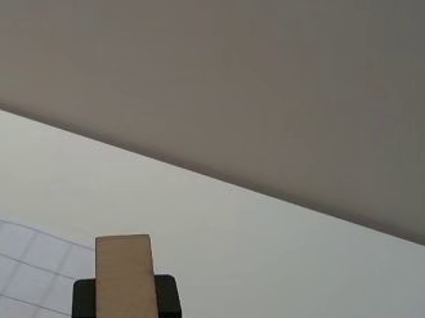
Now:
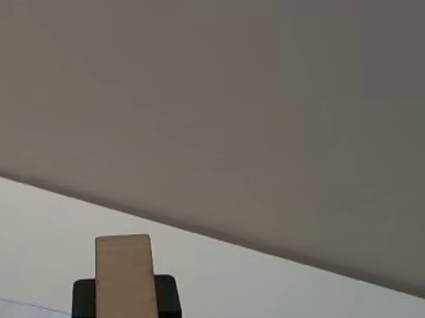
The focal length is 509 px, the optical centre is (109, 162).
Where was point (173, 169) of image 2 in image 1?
[146, 93]
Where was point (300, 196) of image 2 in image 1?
[272, 123]
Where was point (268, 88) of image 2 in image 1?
[249, 5]
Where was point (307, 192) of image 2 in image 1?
[279, 119]
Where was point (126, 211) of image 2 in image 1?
[95, 140]
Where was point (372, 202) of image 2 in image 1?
[342, 130]
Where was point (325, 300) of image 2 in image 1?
[289, 227]
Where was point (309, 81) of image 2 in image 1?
out of view
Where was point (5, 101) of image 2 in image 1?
out of view
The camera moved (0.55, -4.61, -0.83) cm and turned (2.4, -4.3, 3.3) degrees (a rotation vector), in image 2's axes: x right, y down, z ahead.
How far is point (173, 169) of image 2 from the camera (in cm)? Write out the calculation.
Match in image 1: (146, 93)
Lens distortion: small
Corrected for the turn = (146, 93) rotated by (-2.4, 4.3, -3.3) degrees = (181, 111)
Shift in y = 111 - 169 = -58 px
Pixels from centre = 111 - 162 = -51 px
Depth = (focal length × move down - pixels from centre × move ahead) / shift = (509 × (-4.61) - (-51) × (-0.83)) / (-58) = (-2346.49 - 42.33) / (-58) = -2388.82 / (-58) = 41.2 cm
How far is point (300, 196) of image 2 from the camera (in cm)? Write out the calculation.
Match in image 1: (272, 123)
Lens distortion: small
Corrected for the turn = (272, 123) rotated by (-2.4, 4.3, -3.3) degrees = (313, 133)
Shift in y = 133 - 196 = -63 px
Pixels from centre = 133 - 162 = -29 px
Depth = (focal length × move down - pixels from centre × move ahead) / shift = (509 × (-4.61) - (-29) × (-0.83)) / (-63) = (-2346.49 - 24.07) / (-63) = -2370.56 / (-63) = 37.6 cm
